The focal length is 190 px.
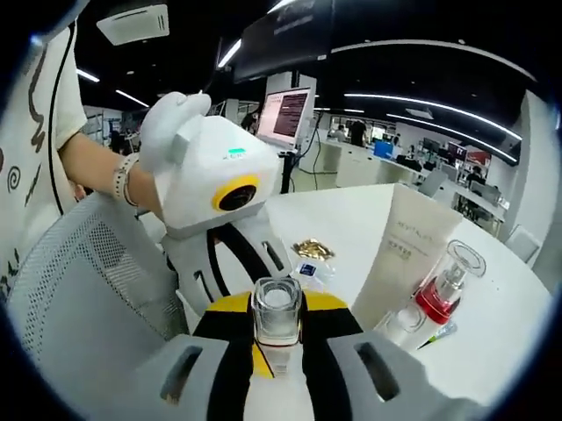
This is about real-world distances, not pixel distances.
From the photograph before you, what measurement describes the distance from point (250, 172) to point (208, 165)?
21 mm

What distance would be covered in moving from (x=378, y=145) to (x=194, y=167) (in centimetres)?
290.7

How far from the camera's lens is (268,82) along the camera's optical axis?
373.2 centimetres

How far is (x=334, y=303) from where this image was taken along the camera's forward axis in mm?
85

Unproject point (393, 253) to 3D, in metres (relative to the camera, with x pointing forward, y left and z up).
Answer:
(0.123, -0.090, -0.034)

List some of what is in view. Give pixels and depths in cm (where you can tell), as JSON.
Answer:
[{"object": "white bottle", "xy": [277, 320], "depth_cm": 8.9}, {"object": "red-collared bottle", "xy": [443, 289]}, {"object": "white tube", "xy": [406, 254], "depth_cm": 11.4}]

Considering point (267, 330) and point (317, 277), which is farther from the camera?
point (317, 277)

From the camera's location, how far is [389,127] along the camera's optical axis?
13.926ft

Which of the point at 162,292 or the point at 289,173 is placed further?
the point at 289,173

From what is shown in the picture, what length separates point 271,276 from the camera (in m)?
0.14

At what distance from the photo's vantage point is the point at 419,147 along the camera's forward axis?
3.68 m

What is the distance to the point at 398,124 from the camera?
4.16 meters

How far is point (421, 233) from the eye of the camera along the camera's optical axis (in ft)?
0.34

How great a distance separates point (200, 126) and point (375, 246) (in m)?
0.40

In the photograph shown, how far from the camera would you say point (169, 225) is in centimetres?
9.6

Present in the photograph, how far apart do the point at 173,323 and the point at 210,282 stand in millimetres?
153

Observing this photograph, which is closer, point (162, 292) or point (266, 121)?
point (162, 292)

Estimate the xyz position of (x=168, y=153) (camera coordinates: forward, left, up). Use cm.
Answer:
(8.2, 5.8, 3.0)
